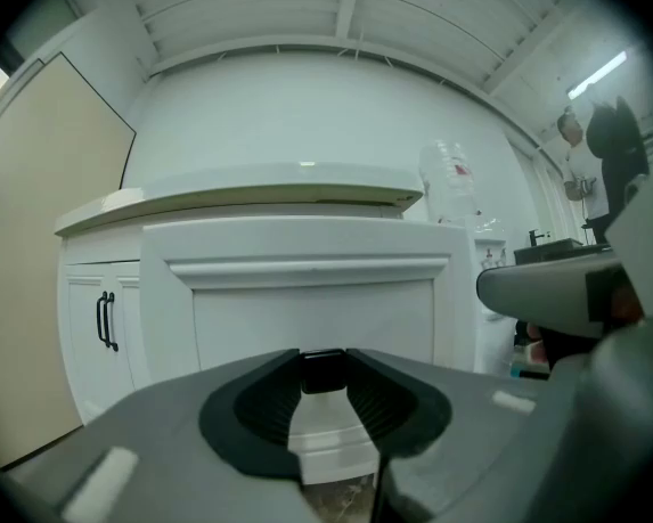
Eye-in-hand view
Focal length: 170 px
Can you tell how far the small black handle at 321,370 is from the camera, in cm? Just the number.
9.7
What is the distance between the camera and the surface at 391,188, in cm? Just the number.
26.7
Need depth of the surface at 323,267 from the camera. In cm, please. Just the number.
11.5
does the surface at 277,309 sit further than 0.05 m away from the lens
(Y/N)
Y
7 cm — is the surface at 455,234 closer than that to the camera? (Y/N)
N
